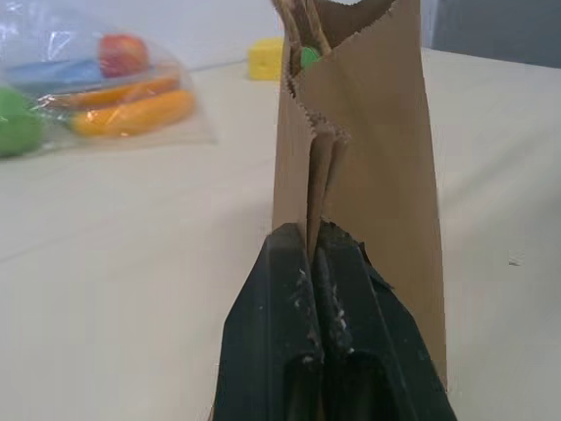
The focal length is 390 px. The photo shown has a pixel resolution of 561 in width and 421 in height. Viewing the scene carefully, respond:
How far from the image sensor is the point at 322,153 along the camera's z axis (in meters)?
0.07

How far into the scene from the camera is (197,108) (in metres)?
0.50

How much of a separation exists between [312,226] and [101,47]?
54.9 centimetres

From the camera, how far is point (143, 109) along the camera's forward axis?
44.6cm

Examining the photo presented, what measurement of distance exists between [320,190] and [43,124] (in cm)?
44.3

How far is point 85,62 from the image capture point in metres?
0.49

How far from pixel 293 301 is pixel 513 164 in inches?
14.45

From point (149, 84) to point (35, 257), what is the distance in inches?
10.22

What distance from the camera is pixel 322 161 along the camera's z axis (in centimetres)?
7.1

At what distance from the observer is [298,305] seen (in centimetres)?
6.2

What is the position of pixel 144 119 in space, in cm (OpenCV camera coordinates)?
(-15.8, -10.6, 44.6)

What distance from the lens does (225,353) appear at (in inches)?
2.42

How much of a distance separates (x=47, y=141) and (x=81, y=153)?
48mm

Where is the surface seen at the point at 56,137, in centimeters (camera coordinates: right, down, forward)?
(-25.1, -8.1, 42.5)

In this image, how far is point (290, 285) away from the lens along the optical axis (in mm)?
65

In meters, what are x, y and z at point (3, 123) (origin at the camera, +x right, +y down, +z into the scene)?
(-0.286, -0.090, 0.389)

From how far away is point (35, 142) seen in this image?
16.37 inches

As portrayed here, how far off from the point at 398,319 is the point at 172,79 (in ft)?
1.59
